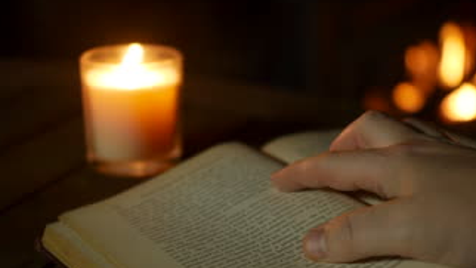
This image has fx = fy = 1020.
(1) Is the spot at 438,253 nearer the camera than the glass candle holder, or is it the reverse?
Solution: the spot at 438,253
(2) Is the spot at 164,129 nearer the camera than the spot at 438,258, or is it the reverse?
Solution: the spot at 438,258
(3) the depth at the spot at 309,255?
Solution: approx. 55.0 cm
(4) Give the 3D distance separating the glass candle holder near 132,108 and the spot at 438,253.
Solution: approx. 25.4 cm
